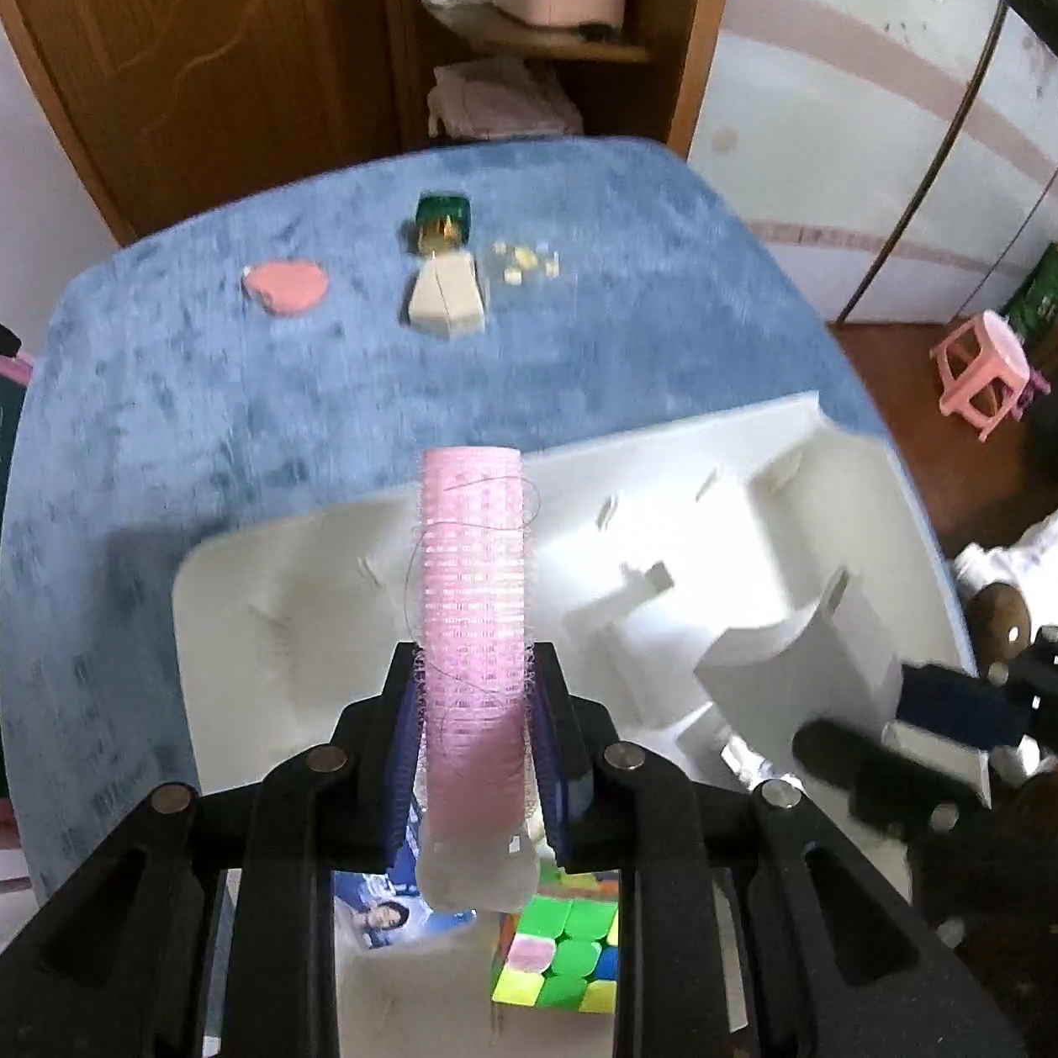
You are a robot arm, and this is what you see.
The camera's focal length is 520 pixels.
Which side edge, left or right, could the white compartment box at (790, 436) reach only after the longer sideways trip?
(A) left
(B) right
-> (A) left
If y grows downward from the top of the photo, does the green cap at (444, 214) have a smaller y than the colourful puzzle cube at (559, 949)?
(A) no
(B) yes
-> (B) yes
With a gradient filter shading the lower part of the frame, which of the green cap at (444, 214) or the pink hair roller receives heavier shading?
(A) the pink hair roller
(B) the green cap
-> (A) the pink hair roller
